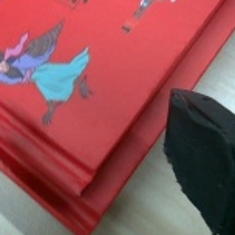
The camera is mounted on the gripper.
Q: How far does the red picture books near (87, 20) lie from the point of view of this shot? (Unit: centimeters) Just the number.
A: 11
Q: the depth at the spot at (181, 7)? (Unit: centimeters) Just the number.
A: 12
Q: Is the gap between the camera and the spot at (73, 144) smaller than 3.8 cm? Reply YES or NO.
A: NO
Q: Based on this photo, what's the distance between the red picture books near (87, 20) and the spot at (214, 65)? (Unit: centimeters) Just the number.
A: 7
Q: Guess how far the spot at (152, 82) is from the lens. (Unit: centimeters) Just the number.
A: 10
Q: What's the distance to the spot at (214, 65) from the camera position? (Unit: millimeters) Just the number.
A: 159
